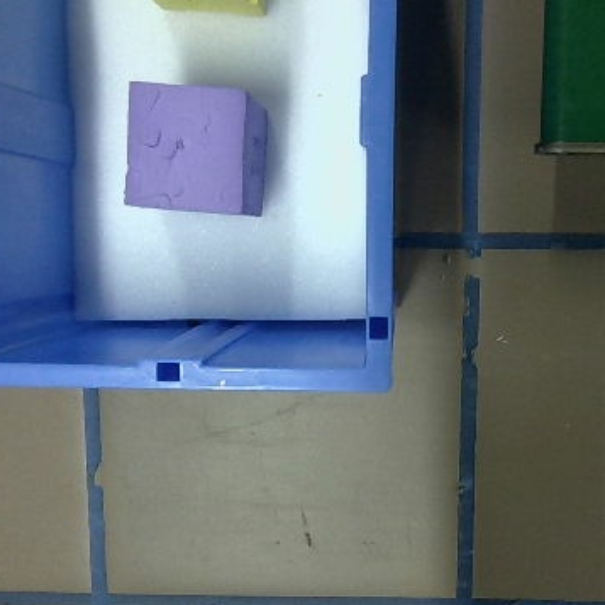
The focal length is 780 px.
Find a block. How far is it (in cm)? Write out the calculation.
Position in the image: (197, 138)
Edge pixels: (192, 210), (200, 87)
Apparent span = √((200 − 192)² + (210 − 87)²) = 123 px
Real span ≈ 6.0 cm
Distance from the camera = focal length × real span / apparent span = 780 × 6.0 / 123 = 38.0 cm
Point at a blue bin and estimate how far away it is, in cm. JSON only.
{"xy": [5, 138], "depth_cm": 37.9}
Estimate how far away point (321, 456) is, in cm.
50.6
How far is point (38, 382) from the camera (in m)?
0.364
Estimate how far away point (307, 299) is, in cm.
45.7
